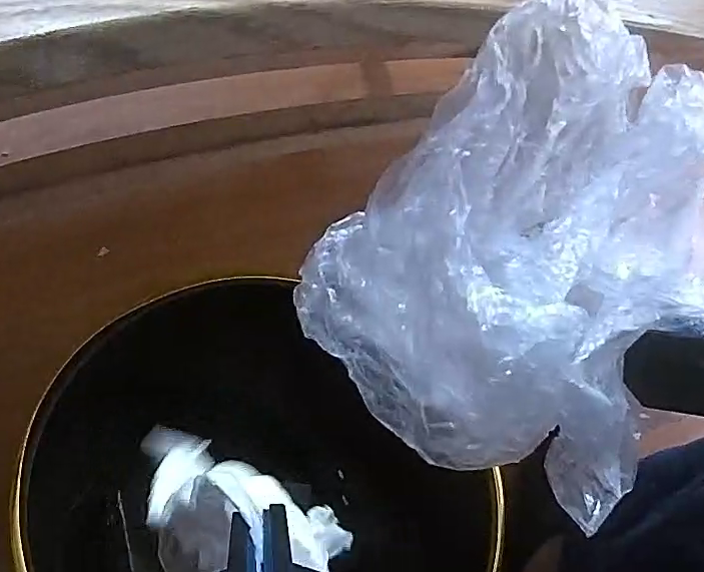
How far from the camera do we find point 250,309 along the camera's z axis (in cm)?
33.2

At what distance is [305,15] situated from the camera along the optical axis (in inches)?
6.21

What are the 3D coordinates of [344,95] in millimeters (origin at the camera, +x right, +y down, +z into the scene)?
(-3, -253, 792)

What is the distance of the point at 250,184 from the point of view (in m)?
0.671

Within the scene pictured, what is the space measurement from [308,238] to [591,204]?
21.19 inches

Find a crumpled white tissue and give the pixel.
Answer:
(205, 502)

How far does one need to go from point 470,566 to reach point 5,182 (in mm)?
579

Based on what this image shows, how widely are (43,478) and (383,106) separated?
0.670 meters

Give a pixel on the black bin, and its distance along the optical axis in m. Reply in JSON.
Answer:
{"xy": [45, 486], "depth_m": 0.254}

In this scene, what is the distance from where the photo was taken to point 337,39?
17.0 cm

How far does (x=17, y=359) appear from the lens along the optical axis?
1.631 feet

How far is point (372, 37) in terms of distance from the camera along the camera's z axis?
0.175 metres

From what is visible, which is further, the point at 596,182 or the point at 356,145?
the point at 356,145

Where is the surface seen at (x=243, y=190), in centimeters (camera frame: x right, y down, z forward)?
(-11.6, -10.6, 66.5)

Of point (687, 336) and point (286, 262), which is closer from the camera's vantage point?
point (687, 336)

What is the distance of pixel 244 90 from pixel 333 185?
6.94 inches

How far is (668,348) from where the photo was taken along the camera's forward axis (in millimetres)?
126

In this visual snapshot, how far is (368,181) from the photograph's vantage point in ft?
2.385

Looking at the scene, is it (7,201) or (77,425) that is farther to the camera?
(7,201)
